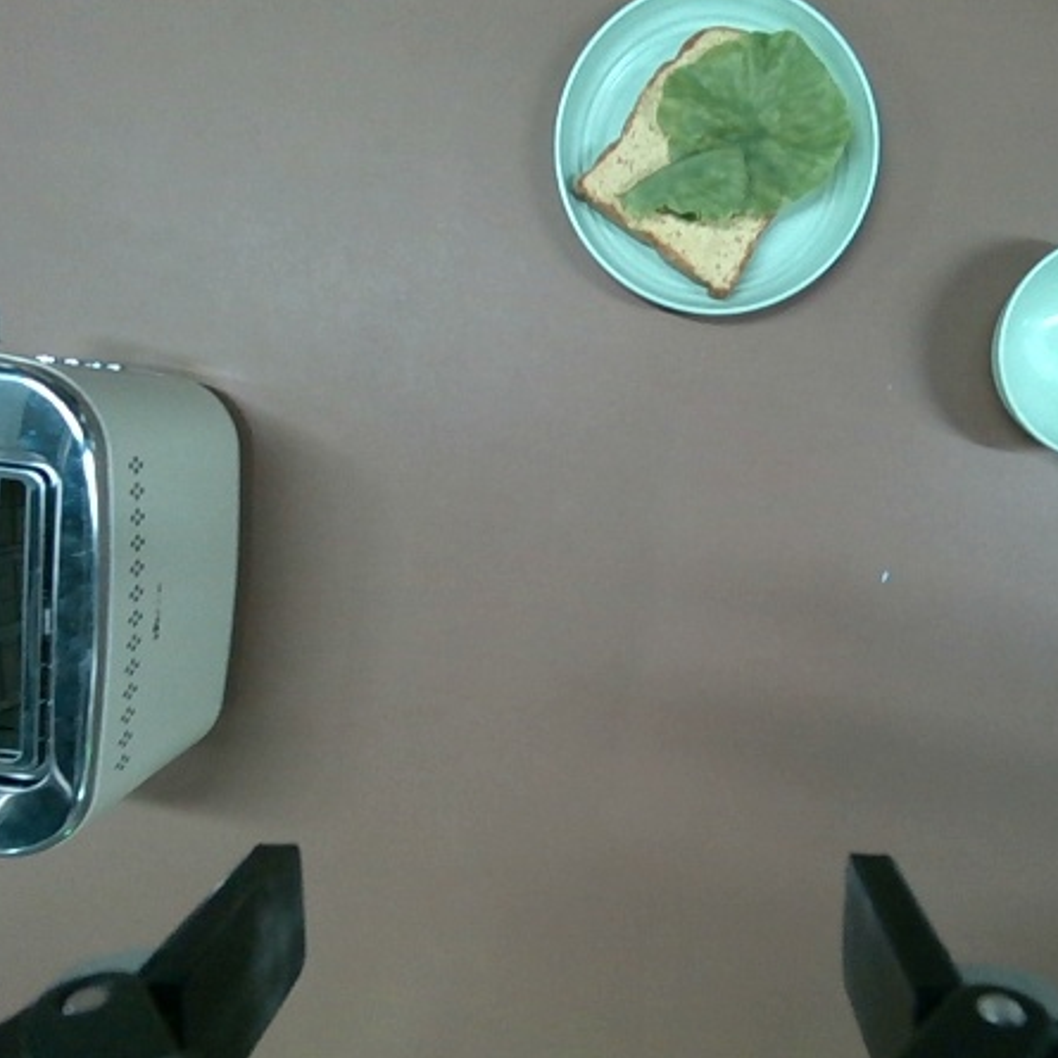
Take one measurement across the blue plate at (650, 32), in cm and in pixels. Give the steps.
True size ≈ 19.9 cm
Edges: (600, 262), (834, 29)
Size in pixels = √((834 − 600)² + (262 − 29)²) = 330 px
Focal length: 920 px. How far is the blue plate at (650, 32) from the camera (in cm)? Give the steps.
Distance from the camera = focal length × true size / size in pixels = 920 × 19.9 / 330 = 55.5 cm
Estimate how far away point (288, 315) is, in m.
0.594
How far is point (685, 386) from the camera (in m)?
0.602
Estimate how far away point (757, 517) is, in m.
0.612
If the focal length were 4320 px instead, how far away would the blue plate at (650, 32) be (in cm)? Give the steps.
Distance from the camera = focal length × true size / size in pixels = 4320 × 19.9 / 330 = 260.5 cm
